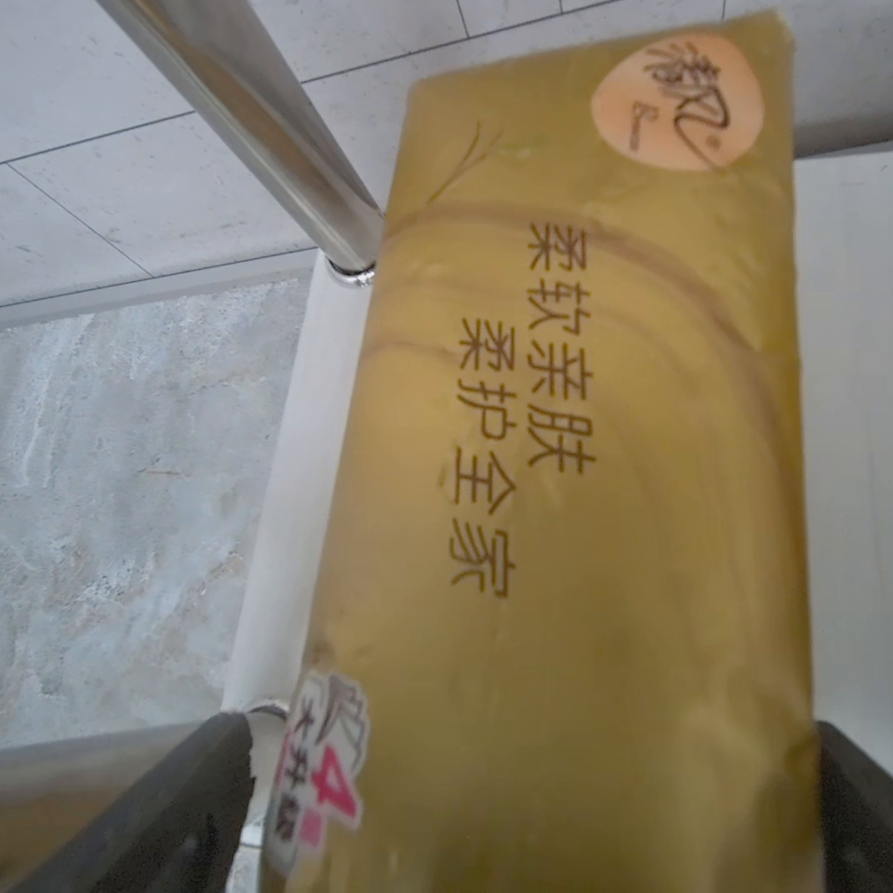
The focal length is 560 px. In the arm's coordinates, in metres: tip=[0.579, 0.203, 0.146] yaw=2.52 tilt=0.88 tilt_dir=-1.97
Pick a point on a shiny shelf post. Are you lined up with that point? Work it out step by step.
Shiny shelf post: at (224, 65)
Going straight down, the gripper lands at: (574, 714)
Error right in the picture ≈ -0.071 m
Error up in the picture ≈ 0.141 m
Picture right, in the arm's axes = (cos(yaw), sin(yaw)) = (cos(2.52), sin(2.52)) = (-0.813, 0.582)
Picture up, in the arm's axes = (-sin(yaw), cos(yaw)) = (-0.582, -0.813)
Move = error right × picture right + error up × picture up = -0.071 × (-0.813, 0.582) + 0.141 × (-0.582, -0.813) = (-0.024, -0.156) m
Goal = tip + move = (0.579, 0.203) + (-0.024, -0.156) = (0.555, 0.047) m
Distance to move = √((-0.024)² + (-0.156)²) = 0.158 m
Lined up (within 0.02 m)? 0.158 ≥ 0.02, so no
